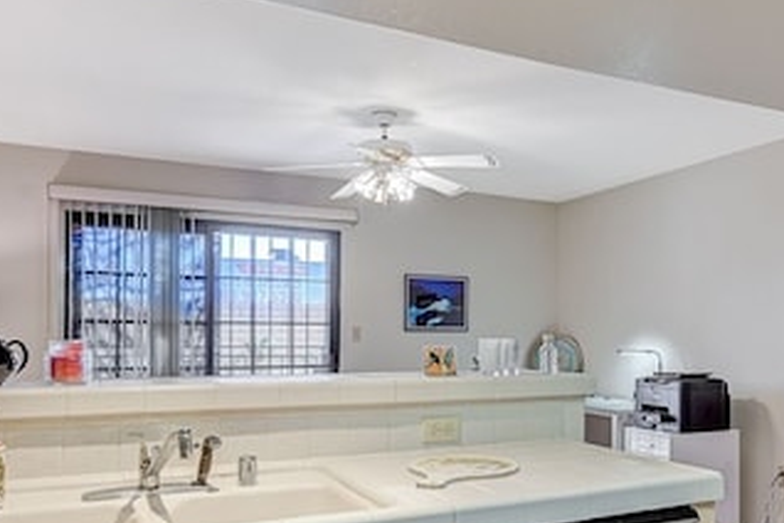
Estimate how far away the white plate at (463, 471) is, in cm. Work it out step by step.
Edges: (410, 476), (515, 461)
Real size: about 26.6 cm
Apparent size = sqrt((515 - 410)^2 + (476 - 461)^2) = 106 px
Focal length: about 700 px
Depth = focal length * real size / apparent size = 700 * 26.6 / 106 = 175.7 cm
